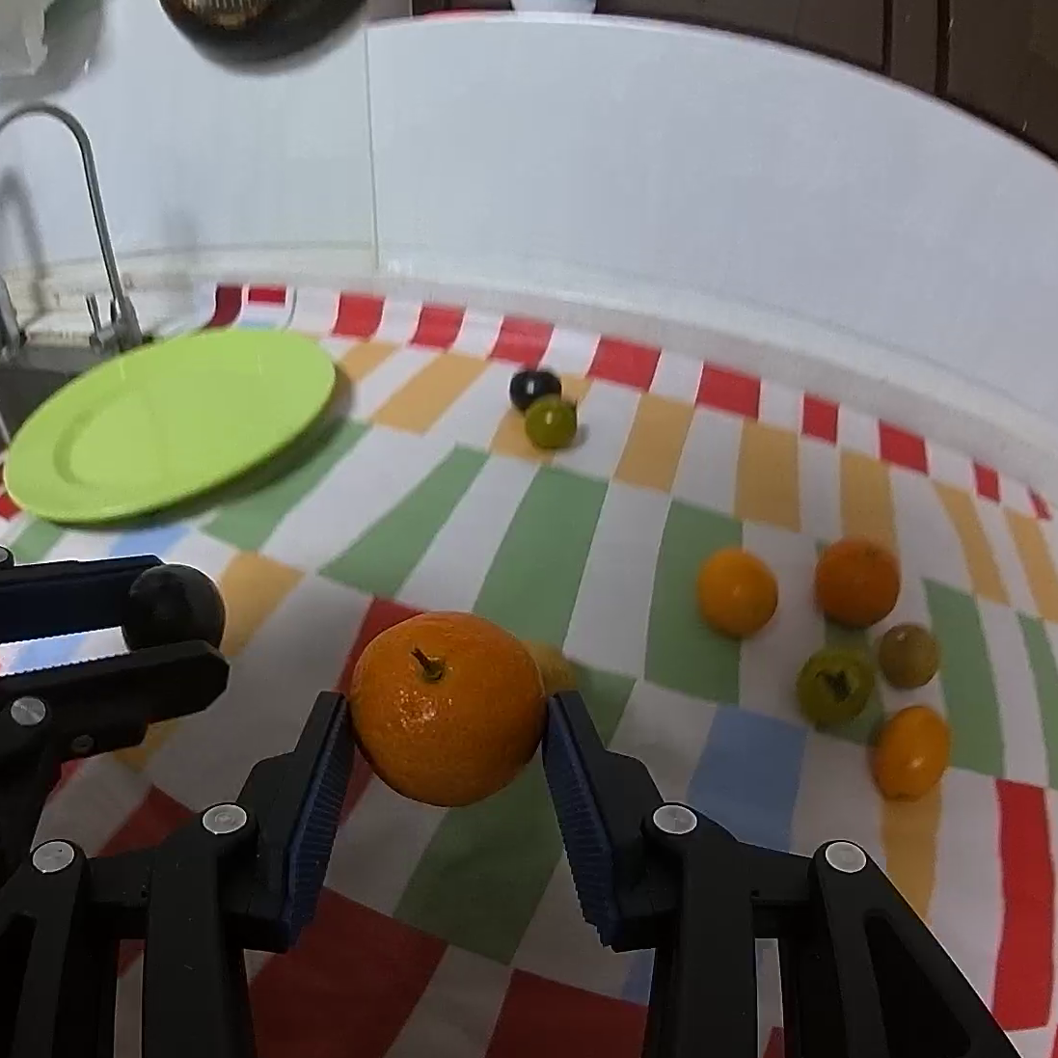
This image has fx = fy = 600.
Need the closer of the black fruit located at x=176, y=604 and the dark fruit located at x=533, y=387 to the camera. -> black fruit
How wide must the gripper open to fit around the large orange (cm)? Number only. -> 3.7
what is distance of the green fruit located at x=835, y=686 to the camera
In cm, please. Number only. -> 17.4
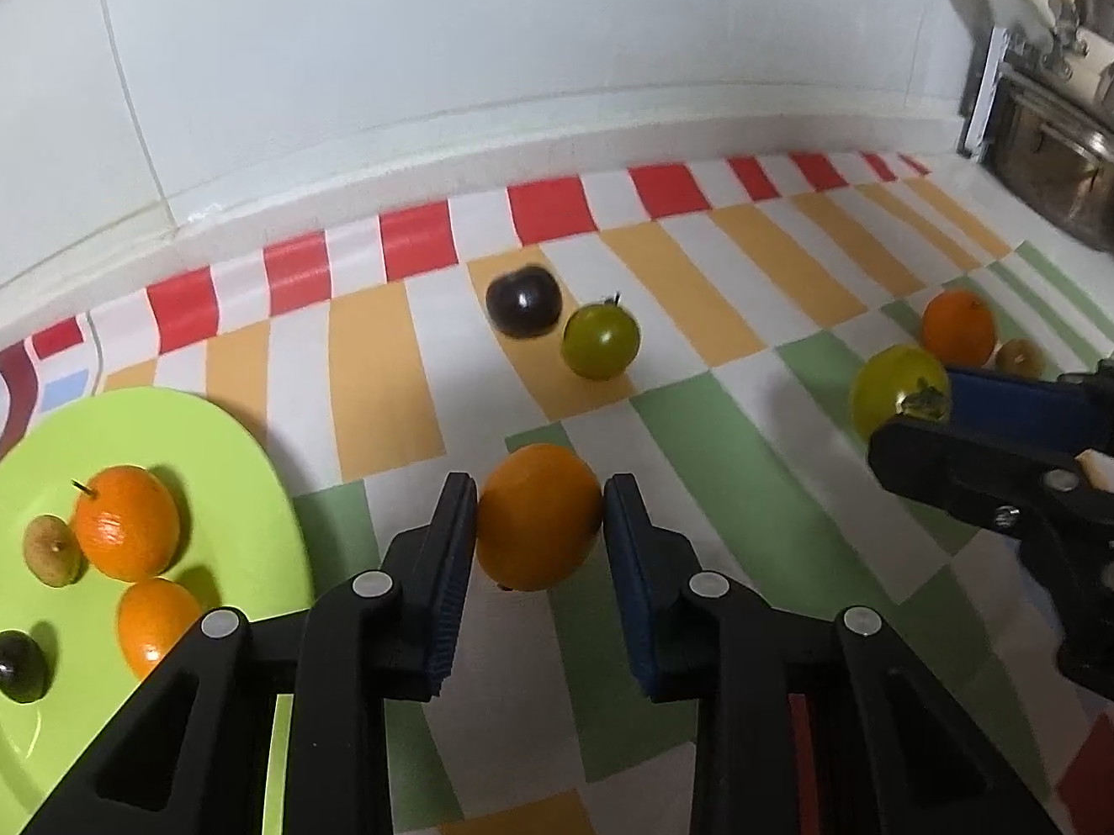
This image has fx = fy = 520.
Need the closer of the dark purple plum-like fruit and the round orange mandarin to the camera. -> round orange mandarin
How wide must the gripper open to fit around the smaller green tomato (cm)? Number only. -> 3.1
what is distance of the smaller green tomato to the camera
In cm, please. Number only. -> 18.5
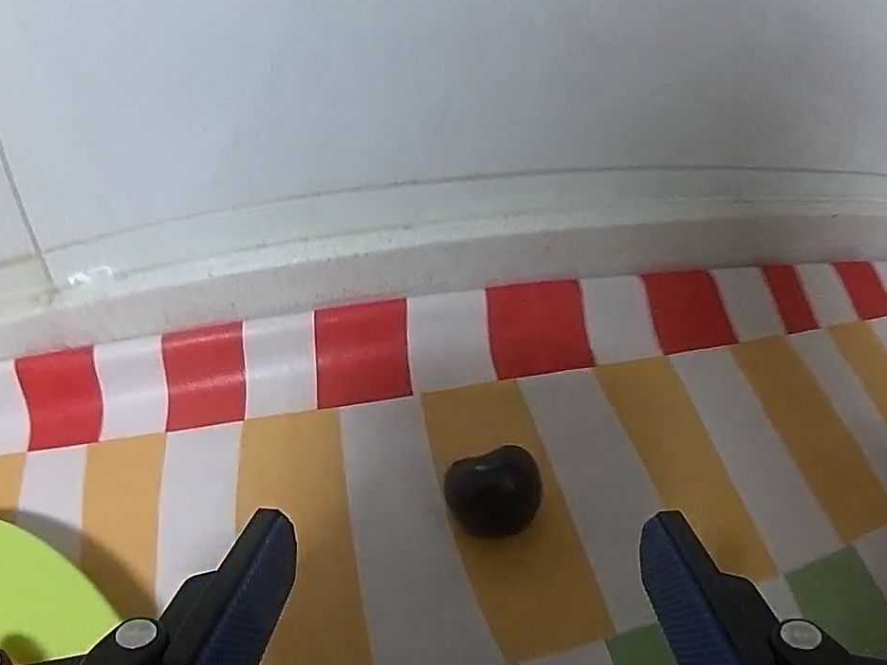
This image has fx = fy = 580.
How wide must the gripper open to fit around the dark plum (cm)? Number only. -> 3.0
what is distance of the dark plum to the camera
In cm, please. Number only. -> 17.2
